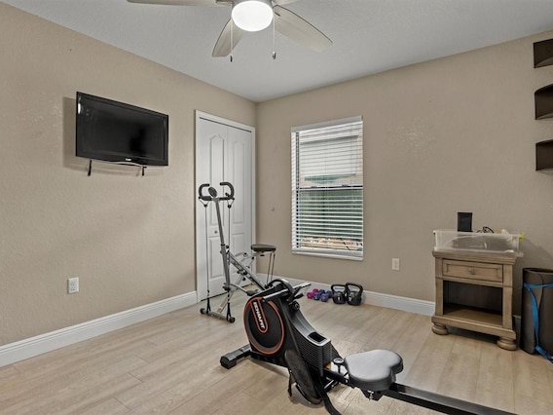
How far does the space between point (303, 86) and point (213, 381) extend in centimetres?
343

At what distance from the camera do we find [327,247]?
166 inches

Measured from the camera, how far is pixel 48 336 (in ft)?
8.55

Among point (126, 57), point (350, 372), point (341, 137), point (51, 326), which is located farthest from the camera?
point (341, 137)

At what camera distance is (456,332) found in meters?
2.95

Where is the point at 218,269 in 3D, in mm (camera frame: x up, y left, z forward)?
(-803, 755, 4177)

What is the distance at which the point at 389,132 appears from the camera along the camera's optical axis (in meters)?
3.65

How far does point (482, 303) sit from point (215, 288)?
2.94 meters

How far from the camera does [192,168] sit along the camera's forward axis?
3832mm

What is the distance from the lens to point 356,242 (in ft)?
13.0

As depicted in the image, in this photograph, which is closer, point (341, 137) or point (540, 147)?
point (540, 147)

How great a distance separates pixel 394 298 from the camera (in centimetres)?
362

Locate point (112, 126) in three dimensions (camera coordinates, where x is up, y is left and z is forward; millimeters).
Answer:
(745, 1504, 2935)

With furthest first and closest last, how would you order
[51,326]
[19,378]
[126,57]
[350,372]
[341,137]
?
1. [341,137]
2. [126,57]
3. [51,326]
4. [19,378]
5. [350,372]

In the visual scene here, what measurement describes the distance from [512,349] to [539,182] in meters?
1.45

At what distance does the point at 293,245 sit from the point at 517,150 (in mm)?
2696

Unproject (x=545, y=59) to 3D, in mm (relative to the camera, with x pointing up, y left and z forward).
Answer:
(1237, -2256, 2721)

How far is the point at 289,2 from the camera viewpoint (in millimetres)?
1863

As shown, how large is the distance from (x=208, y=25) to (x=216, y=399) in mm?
2781

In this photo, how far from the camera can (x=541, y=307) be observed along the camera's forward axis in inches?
97.9

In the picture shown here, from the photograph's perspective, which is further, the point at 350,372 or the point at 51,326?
the point at 51,326

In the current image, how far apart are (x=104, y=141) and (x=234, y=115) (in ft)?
6.33
